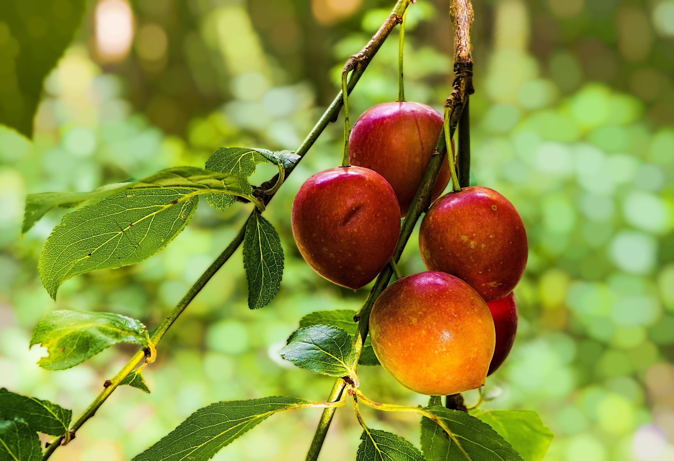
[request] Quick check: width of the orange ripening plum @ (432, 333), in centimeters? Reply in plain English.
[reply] For the orange ripening plum @ (432, 333), the width is 2.9 cm.
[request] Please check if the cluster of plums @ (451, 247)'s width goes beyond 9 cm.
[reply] No
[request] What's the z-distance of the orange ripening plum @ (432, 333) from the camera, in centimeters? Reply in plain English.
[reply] Measured from the camera, the orange ripening plum @ (432, 333) is 19.4 cm away.
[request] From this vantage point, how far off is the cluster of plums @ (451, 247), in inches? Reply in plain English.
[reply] The cluster of plums @ (451, 247) sits 8.2 in from the camera.
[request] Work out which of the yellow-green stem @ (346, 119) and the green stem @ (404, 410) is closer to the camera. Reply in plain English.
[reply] Comparing how far the yellow-green stem @ (346, 119) and the green stem @ (404, 410) are from the camera, the nearer is the green stem.
